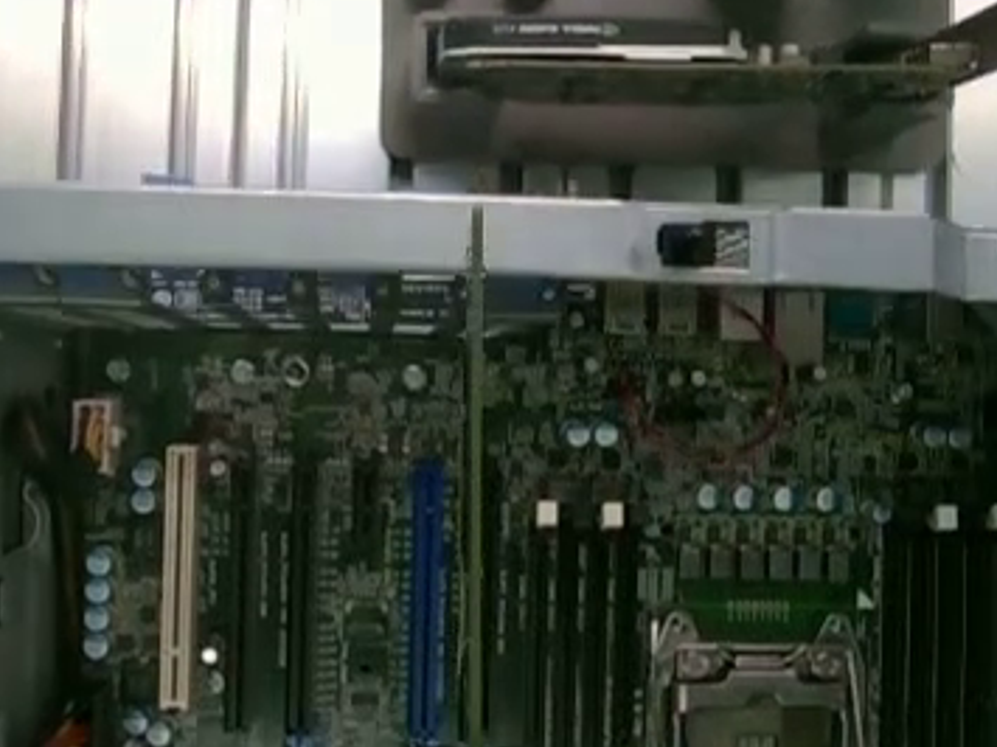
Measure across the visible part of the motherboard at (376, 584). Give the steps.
Actual size ~ 27.2 cm
Edge pixels: (85, 584), (883, 584)
Apparent size = 883 - 85 = 798 px
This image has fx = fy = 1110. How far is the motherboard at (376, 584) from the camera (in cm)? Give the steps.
Distance = focal length * actual size / apparent size = 1110 * 27.2 / 798 = 37.8 cm
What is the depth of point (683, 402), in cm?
38.1
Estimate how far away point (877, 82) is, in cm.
33.5
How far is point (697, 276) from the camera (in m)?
0.233
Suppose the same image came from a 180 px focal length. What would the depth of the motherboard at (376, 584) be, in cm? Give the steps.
Distance = focal length * actual size / apparent size = 180 * 27.2 / 798 = 6.1 cm
